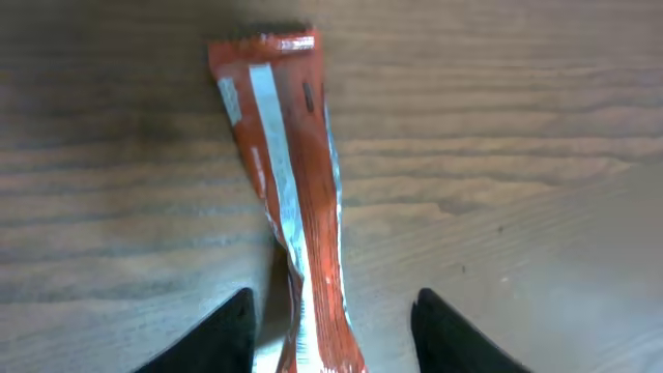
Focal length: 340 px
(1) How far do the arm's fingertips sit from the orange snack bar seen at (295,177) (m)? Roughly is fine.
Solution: ~0.07 m
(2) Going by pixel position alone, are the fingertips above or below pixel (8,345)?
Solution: above
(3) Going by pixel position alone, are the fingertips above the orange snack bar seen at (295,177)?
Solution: no
